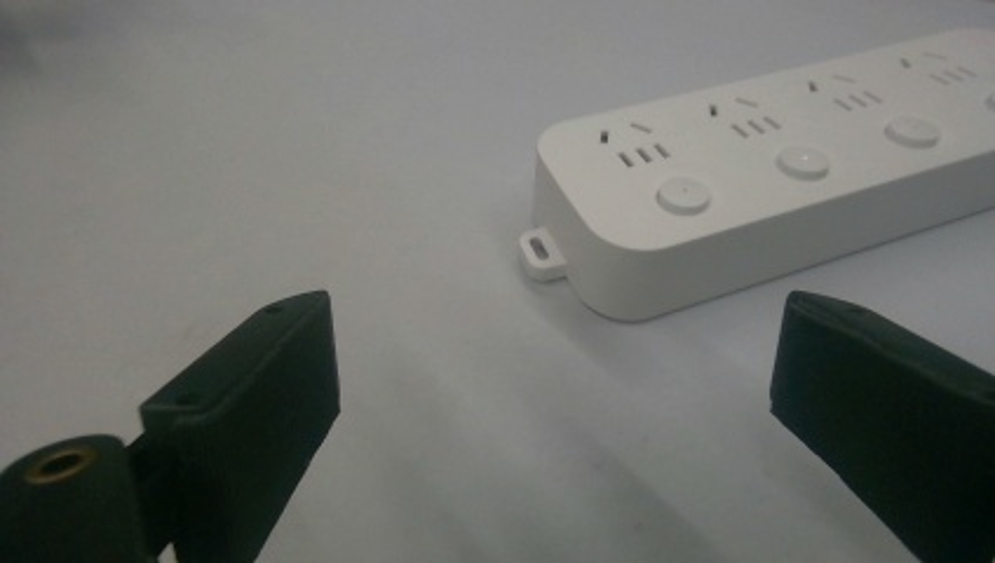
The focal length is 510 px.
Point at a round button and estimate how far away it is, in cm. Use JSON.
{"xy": [681, 195], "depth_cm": 14.4}
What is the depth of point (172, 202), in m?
0.207
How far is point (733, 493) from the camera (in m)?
0.123
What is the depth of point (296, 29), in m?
0.318
